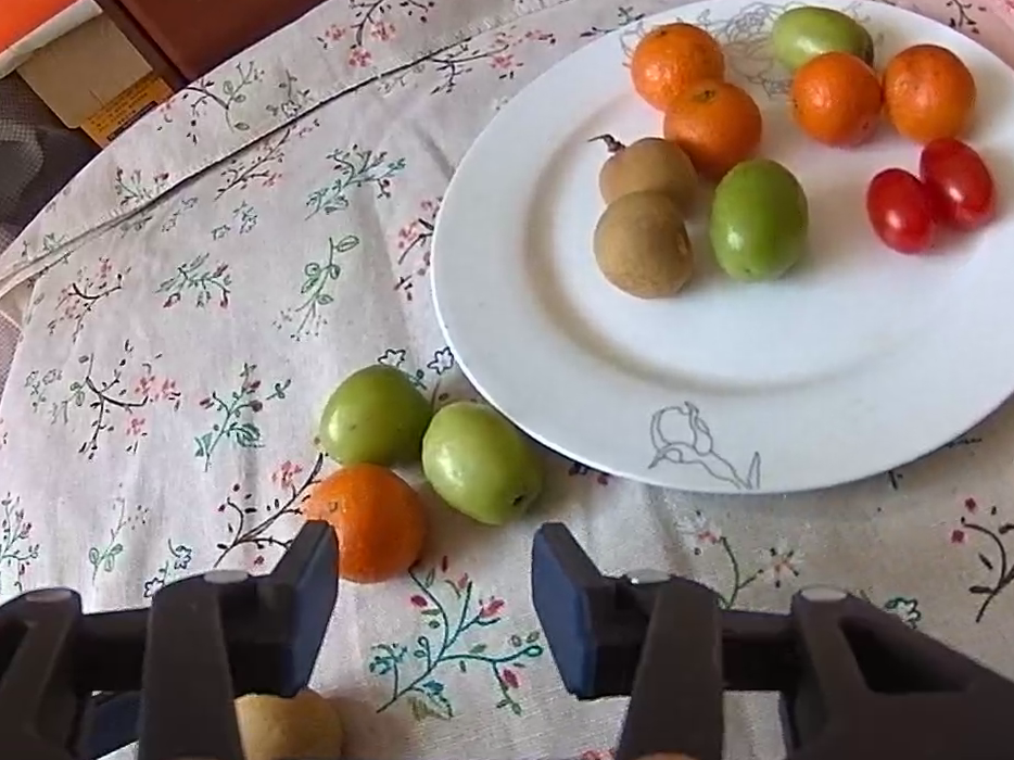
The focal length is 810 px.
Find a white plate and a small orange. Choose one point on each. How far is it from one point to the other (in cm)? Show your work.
White plate: pixel (815, 378), depth ≈ 18.7 cm
Small orange: pixel (375, 515), depth ≈ 20.7 cm
Gap in the image plane ≈ 11.6 cm
Depth gap = 20.7 − 18.7 = 2.0 cm
Distance = √(gap in the image plane² + depth gap²) = √(11.6² + 2.0²) = 11.8 cm
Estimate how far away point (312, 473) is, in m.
0.257
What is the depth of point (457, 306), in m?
0.242
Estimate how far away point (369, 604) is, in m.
0.219
